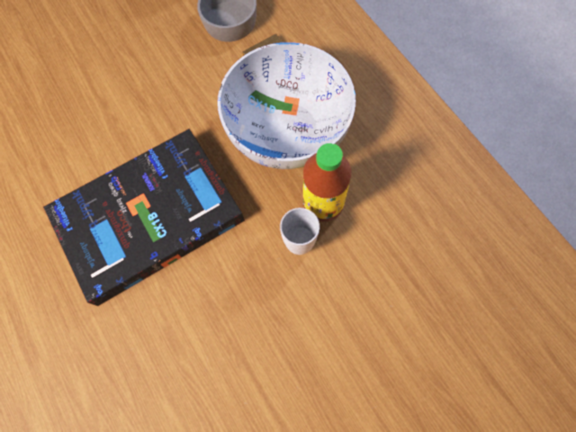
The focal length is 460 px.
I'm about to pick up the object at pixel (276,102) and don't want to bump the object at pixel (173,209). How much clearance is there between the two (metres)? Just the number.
0.04
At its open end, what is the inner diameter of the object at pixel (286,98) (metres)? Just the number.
0.19
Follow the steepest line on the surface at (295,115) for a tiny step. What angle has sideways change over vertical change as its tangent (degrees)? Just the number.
90
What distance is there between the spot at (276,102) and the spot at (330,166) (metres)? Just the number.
0.25
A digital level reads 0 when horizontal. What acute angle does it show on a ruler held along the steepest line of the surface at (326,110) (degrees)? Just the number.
40
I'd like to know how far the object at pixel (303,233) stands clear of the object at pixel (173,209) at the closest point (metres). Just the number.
0.06
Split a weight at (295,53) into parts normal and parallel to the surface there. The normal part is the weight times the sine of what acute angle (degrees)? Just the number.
7
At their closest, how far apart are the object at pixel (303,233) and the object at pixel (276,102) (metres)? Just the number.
0.06
